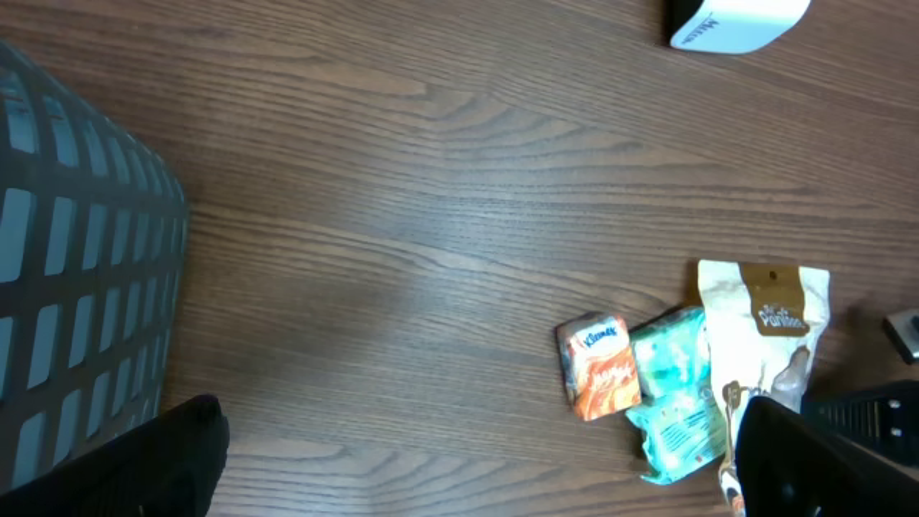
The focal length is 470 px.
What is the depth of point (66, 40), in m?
0.309
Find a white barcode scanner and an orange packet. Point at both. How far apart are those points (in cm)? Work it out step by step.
White barcode scanner: pixel (722, 26), depth: about 36.6 cm
Orange packet: pixel (598, 359), depth: about 36.1 cm
Difference across the image: about 28.1 cm
Depth difference = 36.6 - 36.1 = 0.5 cm
Total distance = sqrt(difference across the image^2 + depth difference^2) = sqrt(28.1^2 + 0.5^2) = 28.1 cm
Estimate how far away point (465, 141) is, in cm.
36.6
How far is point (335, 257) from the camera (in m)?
0.349
